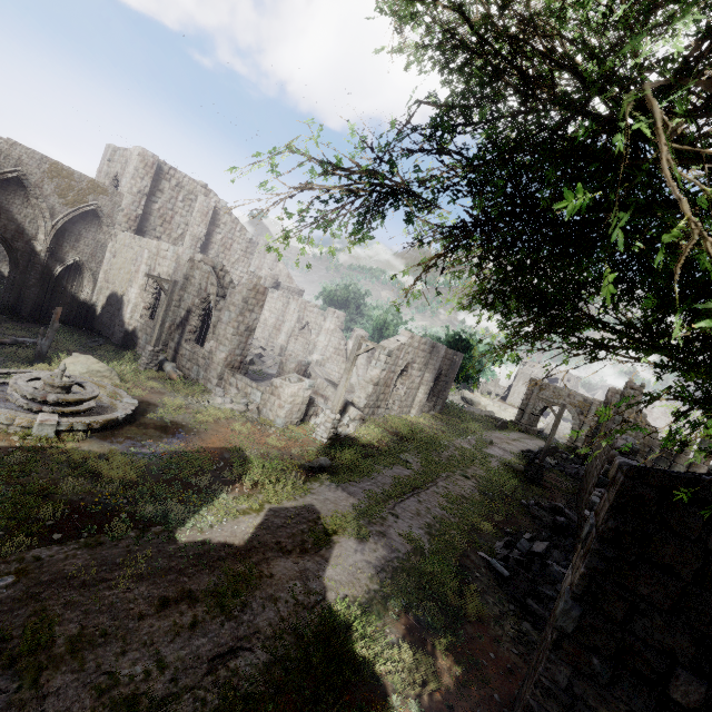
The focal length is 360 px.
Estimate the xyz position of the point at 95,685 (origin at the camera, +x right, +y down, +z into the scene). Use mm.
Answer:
(-3146, 3978, 4293)

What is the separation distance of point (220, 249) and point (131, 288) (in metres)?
10.9

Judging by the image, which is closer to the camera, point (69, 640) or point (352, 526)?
point (69, 640)

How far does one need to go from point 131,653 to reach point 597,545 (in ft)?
20.8

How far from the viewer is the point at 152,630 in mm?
5164

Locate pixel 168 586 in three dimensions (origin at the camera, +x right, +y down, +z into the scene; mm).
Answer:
(-3122, 3845, 5930)

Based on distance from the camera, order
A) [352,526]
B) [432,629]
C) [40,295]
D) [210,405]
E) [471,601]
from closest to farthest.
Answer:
[432,629]
[471,601]
[352,526]
[210,405]
[40,295]

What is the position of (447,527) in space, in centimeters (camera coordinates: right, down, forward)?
(288, 540, 1118)

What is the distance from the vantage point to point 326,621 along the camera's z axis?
19.2 ft

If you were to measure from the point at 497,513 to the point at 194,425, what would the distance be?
11.8 metres

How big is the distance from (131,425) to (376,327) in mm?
30155

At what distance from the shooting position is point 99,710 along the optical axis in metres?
4.08

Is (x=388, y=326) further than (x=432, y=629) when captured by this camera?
Yes

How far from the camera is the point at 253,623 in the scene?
19.0 ft

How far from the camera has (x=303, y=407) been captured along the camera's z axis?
1583cm

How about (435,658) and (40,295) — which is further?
(40,295)

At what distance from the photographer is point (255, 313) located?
707 inches

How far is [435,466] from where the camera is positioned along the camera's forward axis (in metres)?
16.1

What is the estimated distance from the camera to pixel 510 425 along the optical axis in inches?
1501

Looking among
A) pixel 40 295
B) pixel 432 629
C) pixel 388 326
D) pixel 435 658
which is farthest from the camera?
pixel 388 326

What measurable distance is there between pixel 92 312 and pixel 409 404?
2398 cm

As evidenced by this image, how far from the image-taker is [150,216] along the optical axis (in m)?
26.9

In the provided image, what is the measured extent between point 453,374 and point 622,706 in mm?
27544
